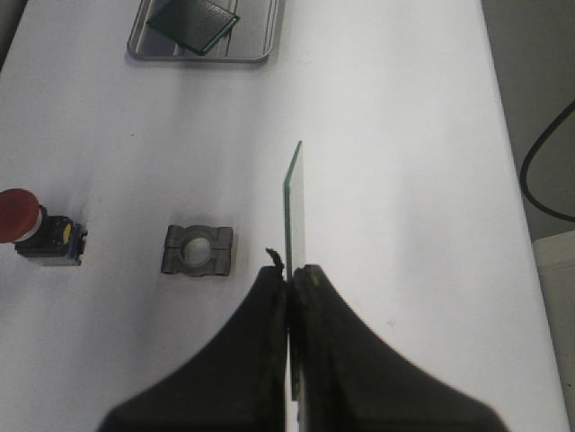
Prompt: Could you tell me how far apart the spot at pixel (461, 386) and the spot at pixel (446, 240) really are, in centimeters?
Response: Around 10.4 cm.

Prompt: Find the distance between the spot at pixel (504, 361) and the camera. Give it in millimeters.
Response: Approximately 309 mm.

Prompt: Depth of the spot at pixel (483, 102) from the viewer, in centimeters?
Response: It's about 39.7 cm away.

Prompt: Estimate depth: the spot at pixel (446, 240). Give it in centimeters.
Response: It's about 34.7 cm away.

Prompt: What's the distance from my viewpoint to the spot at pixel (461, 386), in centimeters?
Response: I'd estimate 30.4 cm.

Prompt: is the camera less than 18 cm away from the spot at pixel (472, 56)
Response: no

